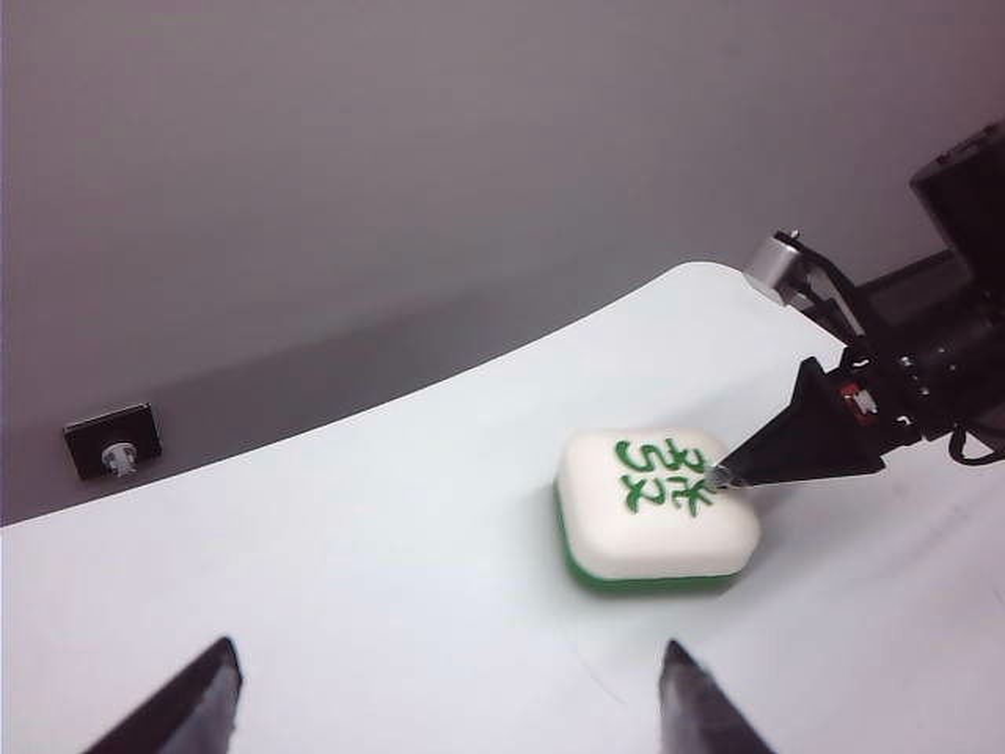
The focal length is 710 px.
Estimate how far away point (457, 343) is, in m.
1.051
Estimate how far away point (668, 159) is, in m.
1.037
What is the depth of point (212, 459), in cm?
92.1
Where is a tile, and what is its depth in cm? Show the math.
Position in the image: (652, 511)
Opposite edges: (558, 512), (736, 497)
Apparent span = sqrt((736 - 558)^2 + (512 - 497)^2) = 179 px
Real span ≈ 9.7 cm
Distance = focal length * real span / apparent span = 710 * 9.7 / 179 = 38.5 cm
